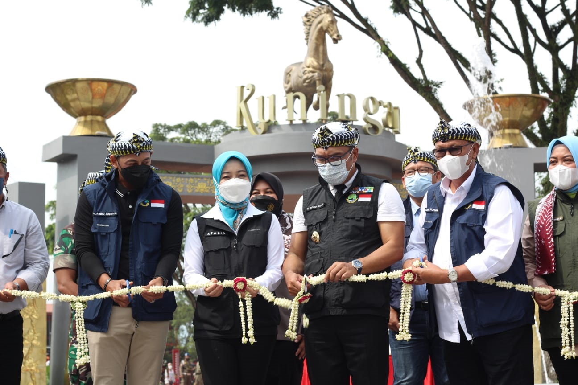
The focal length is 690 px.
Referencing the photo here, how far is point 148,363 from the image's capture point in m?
4.13

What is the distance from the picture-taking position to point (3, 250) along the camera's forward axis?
173 inches

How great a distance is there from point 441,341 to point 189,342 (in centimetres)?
3024

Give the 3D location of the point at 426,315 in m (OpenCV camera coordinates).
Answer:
(0.91, 0.81, 4.58)

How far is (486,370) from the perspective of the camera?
3.71m

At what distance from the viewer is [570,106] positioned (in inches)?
534

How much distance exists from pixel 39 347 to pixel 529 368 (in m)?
6.08

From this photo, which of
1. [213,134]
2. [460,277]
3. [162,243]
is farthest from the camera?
[213,134]

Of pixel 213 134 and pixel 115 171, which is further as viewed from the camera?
pixel 213 134

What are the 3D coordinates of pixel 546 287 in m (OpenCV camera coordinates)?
(1.43, 0.53, 3.87)

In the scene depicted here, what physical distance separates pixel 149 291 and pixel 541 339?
2274mm

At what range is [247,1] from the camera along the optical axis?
15.2 metres

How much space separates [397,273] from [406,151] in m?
11.4

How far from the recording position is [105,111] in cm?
1135

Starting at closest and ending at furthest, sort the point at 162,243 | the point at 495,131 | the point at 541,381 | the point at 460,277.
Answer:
the point at 460,277, the point at 162,243, the point at 541,381, the point at 495,131

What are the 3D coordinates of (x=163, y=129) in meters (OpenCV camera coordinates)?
(-4.64, -2.34, 25.73)

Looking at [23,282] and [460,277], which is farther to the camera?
[23,282]

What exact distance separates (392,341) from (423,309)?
1.22 ft

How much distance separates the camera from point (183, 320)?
3316 centimetres

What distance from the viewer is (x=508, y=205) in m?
3.70

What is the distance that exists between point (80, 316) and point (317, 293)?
1.44 metres

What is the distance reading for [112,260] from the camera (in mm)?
4117
